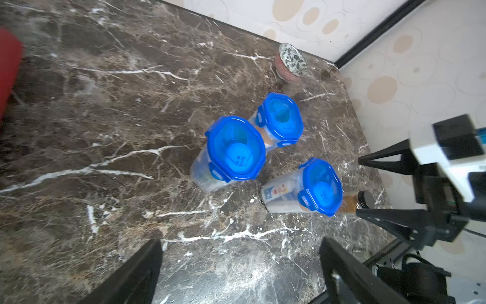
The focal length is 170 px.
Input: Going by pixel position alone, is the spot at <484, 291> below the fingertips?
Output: yes
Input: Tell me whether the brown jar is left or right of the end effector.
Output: right
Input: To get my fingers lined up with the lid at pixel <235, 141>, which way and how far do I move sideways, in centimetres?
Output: left by 0.7 centimeters
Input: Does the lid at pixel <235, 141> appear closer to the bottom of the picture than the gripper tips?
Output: no
